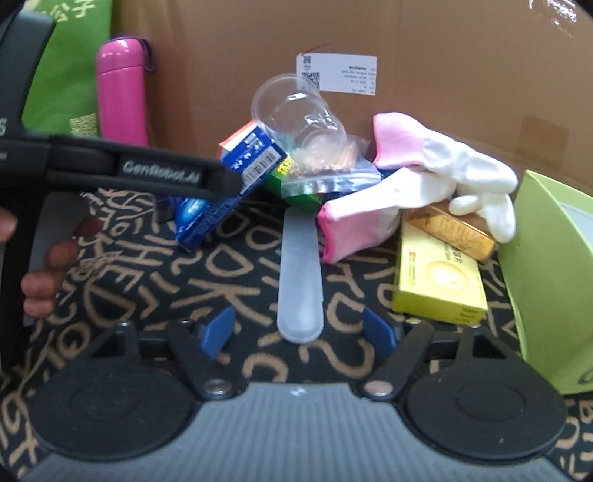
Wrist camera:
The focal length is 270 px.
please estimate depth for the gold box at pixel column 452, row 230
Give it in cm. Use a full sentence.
The gold box at pixel column 452, row 230 is at a depth of 19.6 centimetres.
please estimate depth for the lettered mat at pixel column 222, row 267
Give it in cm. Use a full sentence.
In camera coordinates, the lettered mat at pixel column 222, row 267 has a depth of 20.5 centimetres.
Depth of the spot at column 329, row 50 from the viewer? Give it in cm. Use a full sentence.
The spot at column 329, row 50 has a depth from the camera of 22.1 centimetres.
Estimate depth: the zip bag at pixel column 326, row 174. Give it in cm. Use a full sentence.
From the look of it, the zip bag at pixel column 326, row 174 is 21.4 centimetres from the camera.
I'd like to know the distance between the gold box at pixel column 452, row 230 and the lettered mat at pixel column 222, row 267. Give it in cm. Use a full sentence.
The Euclidean distance from the gold box at pixel column 452, row 230 to the lettered mat at pixel column 222, row 267 measures 18.3 centimetres.
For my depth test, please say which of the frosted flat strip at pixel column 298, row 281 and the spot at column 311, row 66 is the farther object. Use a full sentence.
Of the frosted flat strip at pixel column 298, row 281 and the spot at column 311, row 66, the camera is farther from the spot at column 311, row 66.
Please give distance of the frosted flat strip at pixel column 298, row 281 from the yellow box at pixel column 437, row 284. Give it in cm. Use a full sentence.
The frosted flat strip at pixel column 298, row 281 and the yellow box at pixel column 437, row 284 are 9.6 centimetres apart.
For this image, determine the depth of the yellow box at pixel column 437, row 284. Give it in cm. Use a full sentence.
The photo places the yellow box at pixel column 437, row 284 at a depth of 16.6 centimetres.
